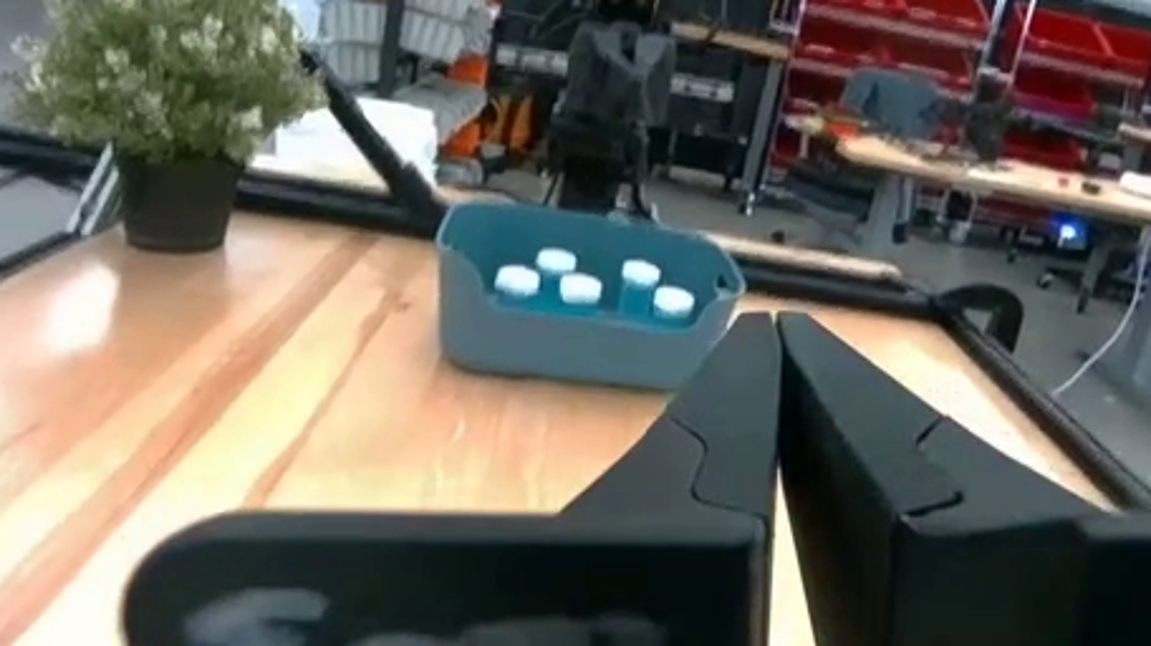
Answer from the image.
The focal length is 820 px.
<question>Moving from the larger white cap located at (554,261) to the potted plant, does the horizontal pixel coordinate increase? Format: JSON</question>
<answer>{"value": "no"}</answer>
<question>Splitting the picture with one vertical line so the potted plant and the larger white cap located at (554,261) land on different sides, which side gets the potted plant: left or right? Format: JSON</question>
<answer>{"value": "left"}</answer>
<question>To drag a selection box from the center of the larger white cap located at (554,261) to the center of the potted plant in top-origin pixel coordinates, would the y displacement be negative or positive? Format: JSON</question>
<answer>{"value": "negative"}</answer>
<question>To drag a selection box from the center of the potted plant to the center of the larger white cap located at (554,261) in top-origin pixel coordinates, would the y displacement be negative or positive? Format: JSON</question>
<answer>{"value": "positive"}</answer>
